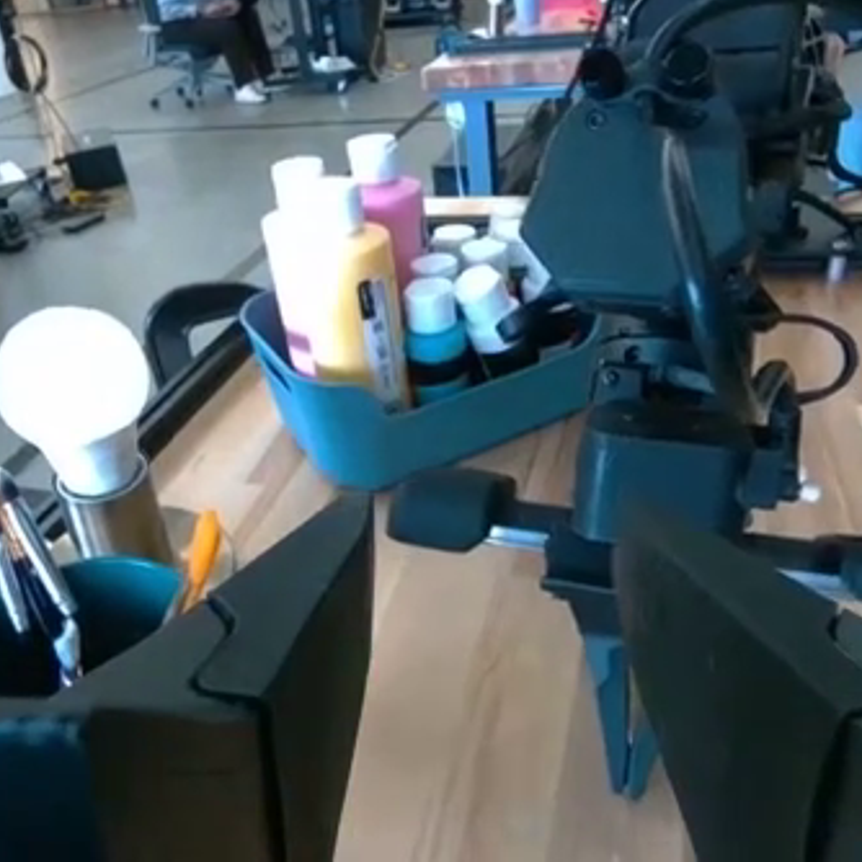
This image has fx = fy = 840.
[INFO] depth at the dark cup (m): 0.270
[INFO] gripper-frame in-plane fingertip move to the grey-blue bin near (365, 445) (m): left 0.043 / down 0.114
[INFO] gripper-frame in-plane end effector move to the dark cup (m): left 0.108 / down 0.093
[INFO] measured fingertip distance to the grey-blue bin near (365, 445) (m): 0.330
